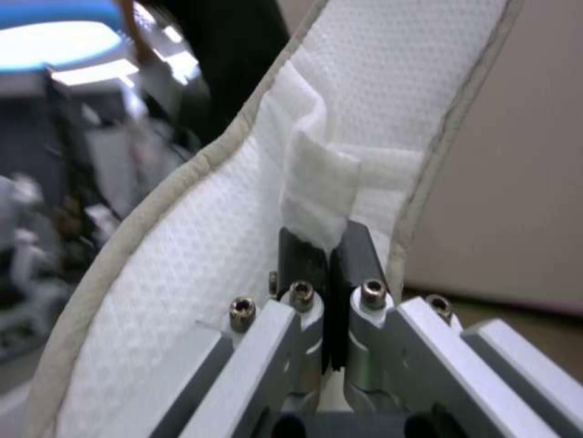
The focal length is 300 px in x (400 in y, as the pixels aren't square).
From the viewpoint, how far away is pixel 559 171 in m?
0.976

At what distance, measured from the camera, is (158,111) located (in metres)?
1.338

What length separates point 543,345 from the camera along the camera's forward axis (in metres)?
1.005

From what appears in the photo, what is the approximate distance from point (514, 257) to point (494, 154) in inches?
12.02

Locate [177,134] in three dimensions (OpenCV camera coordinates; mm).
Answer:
(-472, -253, 1203)

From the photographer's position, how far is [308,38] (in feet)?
0.515

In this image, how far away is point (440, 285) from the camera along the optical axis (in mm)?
1320

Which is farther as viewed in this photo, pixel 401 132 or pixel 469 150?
pixel 469 150

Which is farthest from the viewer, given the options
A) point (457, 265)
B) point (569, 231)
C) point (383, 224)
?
point (457, 265)

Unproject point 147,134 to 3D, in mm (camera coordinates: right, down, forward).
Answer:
(-617, -264, 1256)

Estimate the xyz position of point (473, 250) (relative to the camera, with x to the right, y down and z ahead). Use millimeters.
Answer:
(739, 103, 1206)

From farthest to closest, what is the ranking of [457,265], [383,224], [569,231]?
1. [457,265]
2. [569,231]
3. [383,224]

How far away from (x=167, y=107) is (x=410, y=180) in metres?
1.410

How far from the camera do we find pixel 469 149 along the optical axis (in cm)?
114.0

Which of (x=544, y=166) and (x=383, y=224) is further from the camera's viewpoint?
(x=544, y=166)

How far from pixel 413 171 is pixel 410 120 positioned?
1.9 centimetres

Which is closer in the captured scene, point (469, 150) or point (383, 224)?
point (383, 224)

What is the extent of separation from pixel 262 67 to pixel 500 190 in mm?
928

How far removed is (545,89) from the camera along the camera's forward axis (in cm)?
95.7

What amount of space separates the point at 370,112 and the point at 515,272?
4.203ft

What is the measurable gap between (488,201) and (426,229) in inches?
10.06

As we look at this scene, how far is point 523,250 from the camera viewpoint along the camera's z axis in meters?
1.091

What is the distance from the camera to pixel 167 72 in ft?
4.423
